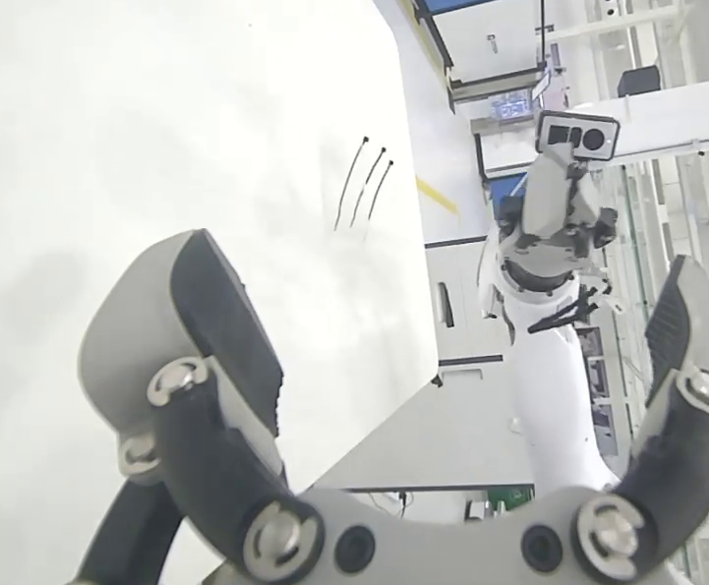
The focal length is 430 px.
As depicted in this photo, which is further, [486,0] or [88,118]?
[486,0]

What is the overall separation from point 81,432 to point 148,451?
0.16 m

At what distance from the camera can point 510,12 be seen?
2.06 m

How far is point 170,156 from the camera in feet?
0.87

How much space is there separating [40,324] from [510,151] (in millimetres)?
3684

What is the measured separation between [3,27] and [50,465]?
173 mm

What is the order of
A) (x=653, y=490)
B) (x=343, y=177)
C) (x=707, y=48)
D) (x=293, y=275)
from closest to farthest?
1. (x=653, y=490)
2. (x=293, y=275)
3. (x=343, y=177)
4. (x=707, y=48)

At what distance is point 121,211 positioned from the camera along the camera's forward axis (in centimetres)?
24.0

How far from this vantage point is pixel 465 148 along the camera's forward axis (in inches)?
131.23

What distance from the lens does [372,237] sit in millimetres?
543

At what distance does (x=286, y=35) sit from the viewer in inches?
14.67

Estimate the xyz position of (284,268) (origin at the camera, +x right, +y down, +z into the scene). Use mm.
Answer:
(-51, -22, 369)

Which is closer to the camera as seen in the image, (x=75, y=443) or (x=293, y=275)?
(x=75, y=443)

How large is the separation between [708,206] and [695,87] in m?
1.47

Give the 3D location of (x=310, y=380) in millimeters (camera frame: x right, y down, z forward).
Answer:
(-31, 68, 394)

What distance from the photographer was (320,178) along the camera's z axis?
426 millimetres

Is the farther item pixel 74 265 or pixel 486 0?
pixel 486 0

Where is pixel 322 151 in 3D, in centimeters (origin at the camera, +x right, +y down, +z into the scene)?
(-3.0, -14.1, 43.0)

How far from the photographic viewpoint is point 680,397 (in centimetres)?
7.3

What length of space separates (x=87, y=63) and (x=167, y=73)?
0.05m

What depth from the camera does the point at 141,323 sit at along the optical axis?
9.5 cm

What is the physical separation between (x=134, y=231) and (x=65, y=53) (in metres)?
0.09

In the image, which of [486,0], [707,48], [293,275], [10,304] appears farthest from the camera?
[707,48]
